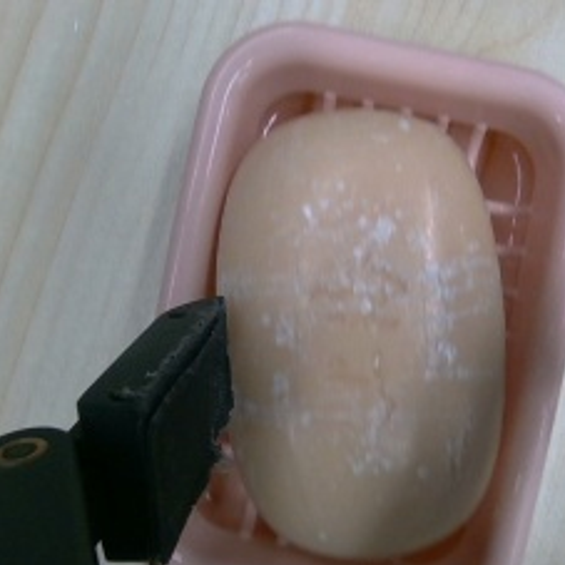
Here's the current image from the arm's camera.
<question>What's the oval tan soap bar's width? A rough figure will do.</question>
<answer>52 millimetres</answer>
